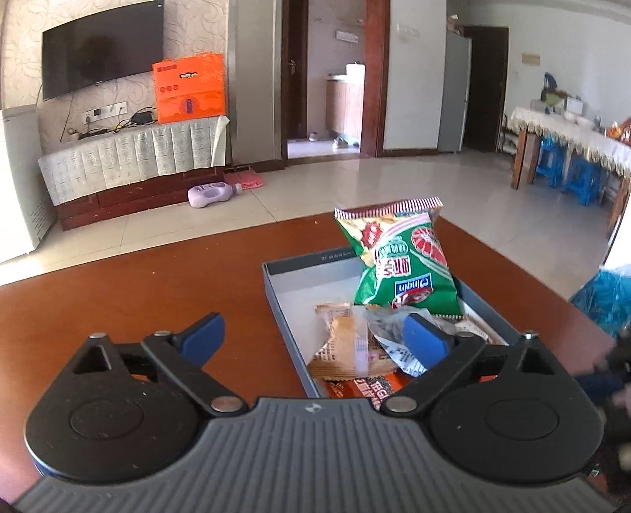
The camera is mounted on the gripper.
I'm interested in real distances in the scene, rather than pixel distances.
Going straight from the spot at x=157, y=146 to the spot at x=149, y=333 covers 1.57 metres.
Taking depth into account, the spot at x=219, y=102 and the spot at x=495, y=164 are 3.13 metres apart.
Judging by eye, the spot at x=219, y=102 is 1.49 metres from the camera.
